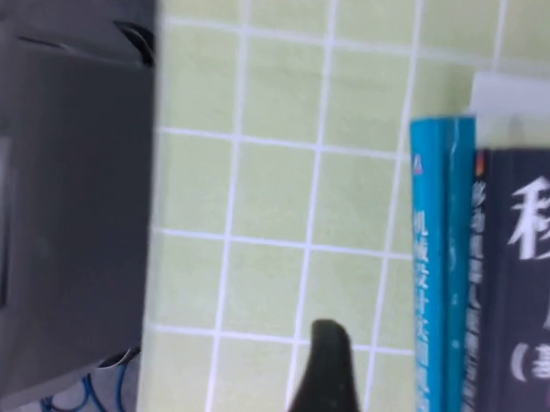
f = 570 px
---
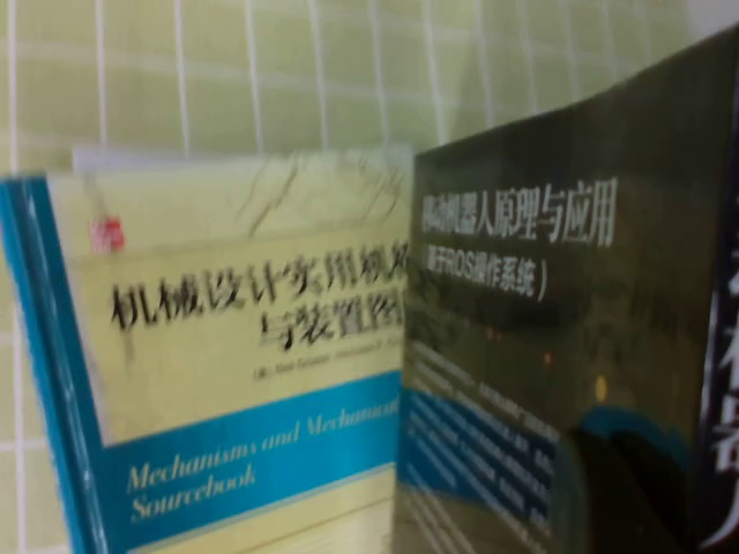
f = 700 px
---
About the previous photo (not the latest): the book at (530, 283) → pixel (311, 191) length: 10.4 centimeters
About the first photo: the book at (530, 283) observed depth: 22.8 centimeters
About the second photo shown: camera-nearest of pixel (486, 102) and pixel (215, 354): pixel (215, 354)
